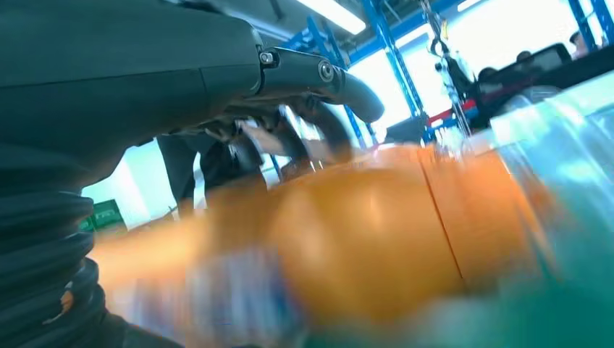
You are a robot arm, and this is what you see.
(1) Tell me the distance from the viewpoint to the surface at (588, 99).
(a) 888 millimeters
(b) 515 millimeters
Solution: b
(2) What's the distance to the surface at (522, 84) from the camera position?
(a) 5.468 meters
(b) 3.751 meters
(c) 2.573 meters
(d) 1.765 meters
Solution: d
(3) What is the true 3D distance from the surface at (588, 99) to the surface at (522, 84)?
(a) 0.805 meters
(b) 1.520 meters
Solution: b
